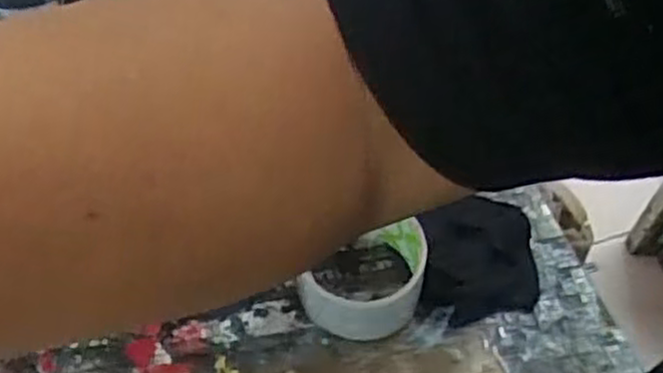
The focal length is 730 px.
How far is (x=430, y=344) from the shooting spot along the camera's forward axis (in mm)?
488

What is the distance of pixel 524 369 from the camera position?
0.480 meters

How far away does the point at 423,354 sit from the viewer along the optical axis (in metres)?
0.483

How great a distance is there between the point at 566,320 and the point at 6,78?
1.440 ft

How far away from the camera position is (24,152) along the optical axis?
0.132 m

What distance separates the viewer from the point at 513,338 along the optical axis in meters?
0.493

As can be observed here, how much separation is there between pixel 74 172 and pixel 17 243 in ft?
0.057

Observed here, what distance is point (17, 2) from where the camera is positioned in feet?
1.783

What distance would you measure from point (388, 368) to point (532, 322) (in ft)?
0.332

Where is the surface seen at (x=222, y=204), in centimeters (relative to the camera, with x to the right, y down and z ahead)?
(-2.5, 0.4, 16.6)

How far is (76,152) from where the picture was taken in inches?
5.47

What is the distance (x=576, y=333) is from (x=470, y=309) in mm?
67

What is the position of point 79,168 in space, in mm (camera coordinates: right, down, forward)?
(-50, -4, 139)

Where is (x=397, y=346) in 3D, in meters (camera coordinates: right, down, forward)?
(0.040, 0.101, 0.486)

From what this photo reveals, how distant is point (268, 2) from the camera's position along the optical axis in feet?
0.619

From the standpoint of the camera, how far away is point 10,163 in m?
0.129
